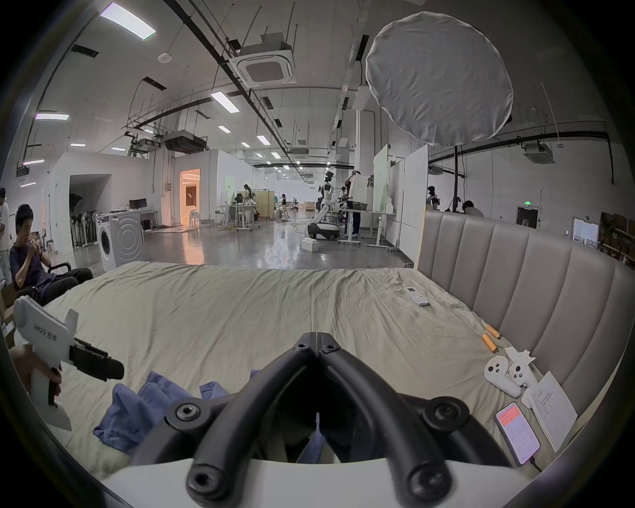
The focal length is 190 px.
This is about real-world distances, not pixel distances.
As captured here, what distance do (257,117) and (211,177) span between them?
2.82 meters

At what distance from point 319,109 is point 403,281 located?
725.6 centimetres

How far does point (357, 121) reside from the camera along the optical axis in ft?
16.93

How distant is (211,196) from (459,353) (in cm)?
758.4

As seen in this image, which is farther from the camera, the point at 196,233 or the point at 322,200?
the point at 196,233

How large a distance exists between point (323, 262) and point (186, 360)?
95.77 inches

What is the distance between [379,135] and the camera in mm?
5144

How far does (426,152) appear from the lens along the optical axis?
2.06 meters

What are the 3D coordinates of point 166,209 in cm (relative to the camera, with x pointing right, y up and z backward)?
(-583.6, 173.3, -556.0)

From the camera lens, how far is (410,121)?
2.806 feet

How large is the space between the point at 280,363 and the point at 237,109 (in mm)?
5671

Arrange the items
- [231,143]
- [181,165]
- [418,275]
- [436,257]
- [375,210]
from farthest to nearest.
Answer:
[231,143] → [181,165] → [375,210] → [418,275] → [436,257]

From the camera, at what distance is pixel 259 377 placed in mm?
66

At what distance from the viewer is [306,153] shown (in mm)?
6918

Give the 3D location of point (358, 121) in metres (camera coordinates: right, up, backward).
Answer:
(1.327, 4.367, -5.121)

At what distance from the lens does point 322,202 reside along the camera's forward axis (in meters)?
4.07

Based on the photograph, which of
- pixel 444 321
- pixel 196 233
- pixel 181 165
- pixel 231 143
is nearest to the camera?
pixel 444 321

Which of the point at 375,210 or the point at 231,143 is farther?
the point at 231,143

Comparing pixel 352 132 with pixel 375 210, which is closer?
pixel 375 210

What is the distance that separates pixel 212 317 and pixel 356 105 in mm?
5306

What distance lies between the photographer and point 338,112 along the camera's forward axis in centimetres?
524.7

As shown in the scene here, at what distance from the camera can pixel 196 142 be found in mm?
5172

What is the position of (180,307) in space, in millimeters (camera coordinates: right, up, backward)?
(-486, -189, -535)
